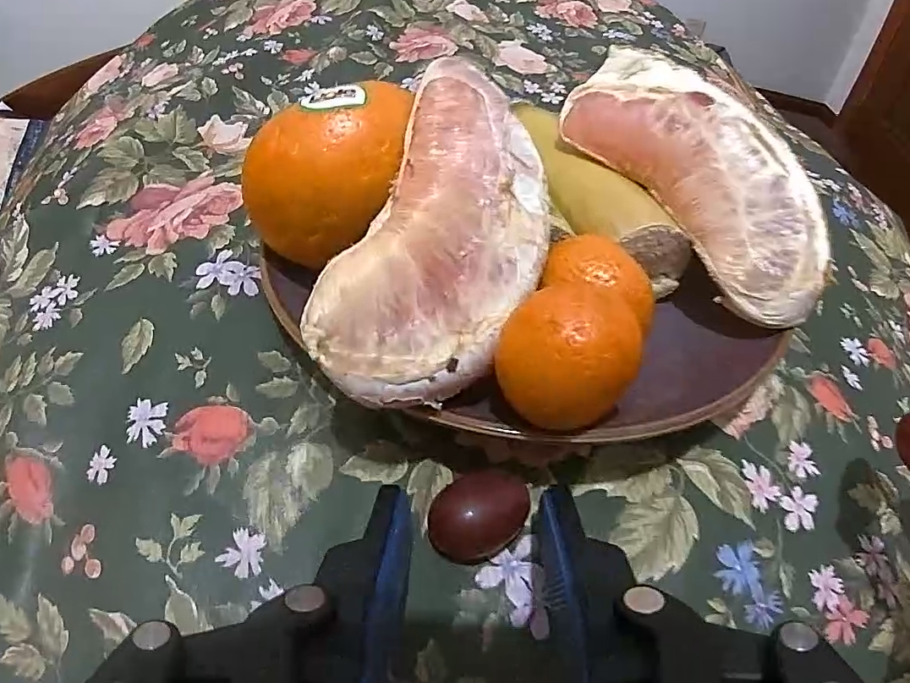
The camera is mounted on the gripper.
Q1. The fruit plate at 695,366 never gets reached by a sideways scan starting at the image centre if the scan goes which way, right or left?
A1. left

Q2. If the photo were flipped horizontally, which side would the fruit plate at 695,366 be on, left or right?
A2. left

